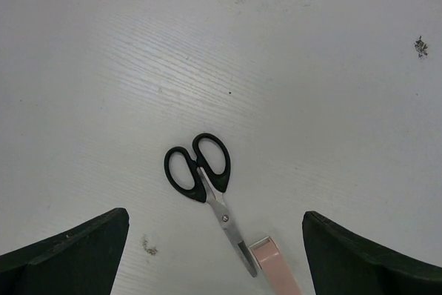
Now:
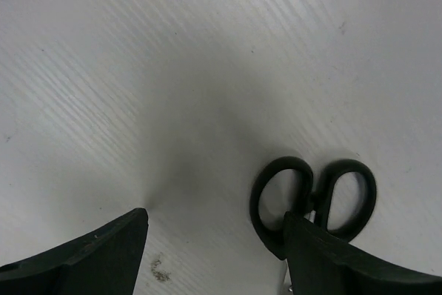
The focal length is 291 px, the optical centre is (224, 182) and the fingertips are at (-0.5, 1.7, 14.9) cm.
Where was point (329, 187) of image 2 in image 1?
[196, 152]
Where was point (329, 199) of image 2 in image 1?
[203, 158]
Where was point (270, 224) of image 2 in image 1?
[188, 187]
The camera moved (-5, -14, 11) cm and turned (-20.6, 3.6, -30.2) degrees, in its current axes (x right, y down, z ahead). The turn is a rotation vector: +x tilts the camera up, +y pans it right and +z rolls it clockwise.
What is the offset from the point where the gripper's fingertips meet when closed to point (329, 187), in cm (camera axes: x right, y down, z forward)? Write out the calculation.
Match in image 1: (196, 152)
Lens distortion: small
With the camera's turn undone = (196, 152) rotated by (20.6, -3.6, 30.2) degrees = (225, 25)
Shift in y = 25 - 187 = -162 px
Pixels from centre = 25 - 182 = -157 px
Depth = (focal length × move down - pixels from centre × move ahead) / shift = (291 × (-14) - (-157) × 11) / (-162) = (-4074 - (-1727)) / (-162) = -2347 / (-162) = 14.5 cm
Right of the camera = (x - centre x) × depth / focal length = (329 - 224) × 14.5 / 291 = 5.2 cm
Down from the camera = (y - centre y) × depth / focal length = (187 - 182) × 14.5 / 291 = 0.2 cm
From the fingertips = (right, down, depth) - fingertips = (5.2, 0.2, 14.5) - (-0.5, 1.7, 14.9) = (5.7, -1.5, -0.4) cm
If I closed now, would that point be between the fingertips? no
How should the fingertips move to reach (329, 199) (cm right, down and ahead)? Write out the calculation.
Match in image 1: (203, 158)
Lens distortion: small
With the camera's turn undone = (203, 158) rotated by (20.6, -3.6, 30.2) degrees = (228, 35)
Shift in y = 35 - 199 = -164 px
Pixels from centre = 35 - 182 = -147 px
Depth = (focal length × move down - pixels from centre × move ahead) / shift = (291 × (-14) - (-147) × 11) / (-164) = (-4074 - (-1617)) / (-164) = -2457 / (-164) = 15.0 cm
Right of the camera = (x - centre x) × depth / focal length = (329 - 224) × 15.0 / 291 = 5.4 cm
Down from the camera = (y - centre y) × depth / focal length = (199 - 182) × 15.0 / 291 = 0.9 cm
From the fingertips = (right, down, depth) - fingertips = (5.4, 0.9, 15.0) - (-0.5, 1.7, 14.9) = (5.9, -0.8, 0.1) cm
If I closed now, would that point be between the fingertips? no
